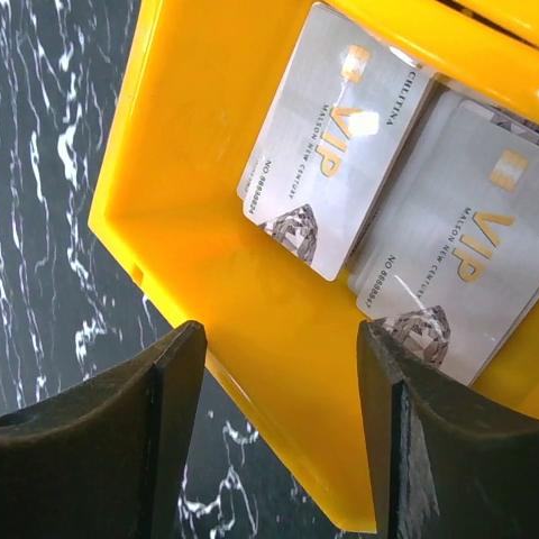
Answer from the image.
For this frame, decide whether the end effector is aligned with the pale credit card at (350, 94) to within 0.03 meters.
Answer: no
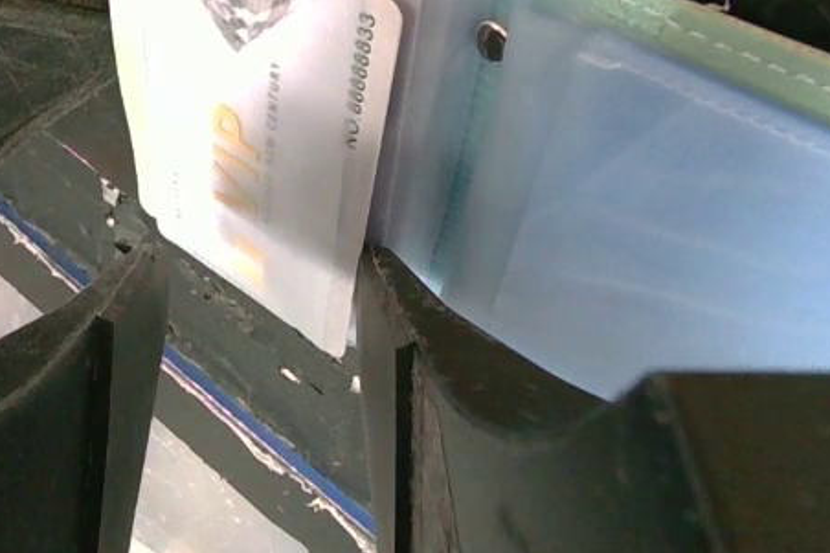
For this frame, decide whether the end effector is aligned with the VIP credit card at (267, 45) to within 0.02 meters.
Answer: no
